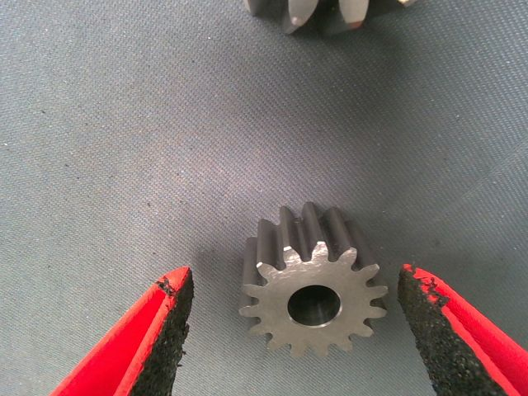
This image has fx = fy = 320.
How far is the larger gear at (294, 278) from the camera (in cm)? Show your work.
Actual span ≈ 4.0 cm
Edges: (244, 274), (386, 287)
Apparent span = √((386 − 244)² + (287 − 274)²) = 143 px
Distance = focal length × actual span ÷ apparent span = 320 × 4.0 ÷ 143 = 9.0 cm
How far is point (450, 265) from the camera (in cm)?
11.6
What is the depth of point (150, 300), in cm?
7.4
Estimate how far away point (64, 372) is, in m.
0.135
